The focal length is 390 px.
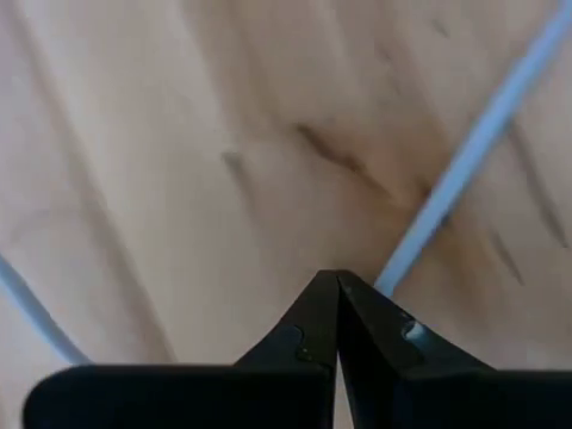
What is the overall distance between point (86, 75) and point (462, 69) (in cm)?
9.4

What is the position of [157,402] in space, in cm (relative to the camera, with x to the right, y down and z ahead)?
(-1.2, 1.7, 3.5)

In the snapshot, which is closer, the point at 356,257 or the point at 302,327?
the point at 302,327

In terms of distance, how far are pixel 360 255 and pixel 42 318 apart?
3.86 inches

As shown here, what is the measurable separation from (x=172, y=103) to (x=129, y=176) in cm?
2.3

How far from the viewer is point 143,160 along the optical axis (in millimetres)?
104

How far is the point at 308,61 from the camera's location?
0.090 meters

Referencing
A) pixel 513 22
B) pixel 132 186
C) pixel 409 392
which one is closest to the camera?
pixel 409 392

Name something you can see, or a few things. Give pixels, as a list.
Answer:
- white cord [477,142]

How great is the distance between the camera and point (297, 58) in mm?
91

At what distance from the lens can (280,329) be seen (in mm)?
69

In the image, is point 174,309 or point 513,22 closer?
point 513,22

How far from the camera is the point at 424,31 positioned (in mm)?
84

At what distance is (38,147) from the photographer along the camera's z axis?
0.111 meters

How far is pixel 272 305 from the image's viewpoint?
10.4cm

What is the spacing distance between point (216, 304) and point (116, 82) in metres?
0.064

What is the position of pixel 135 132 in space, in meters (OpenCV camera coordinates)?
(-0.040, -0.022, 0.103)

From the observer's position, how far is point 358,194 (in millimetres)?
94
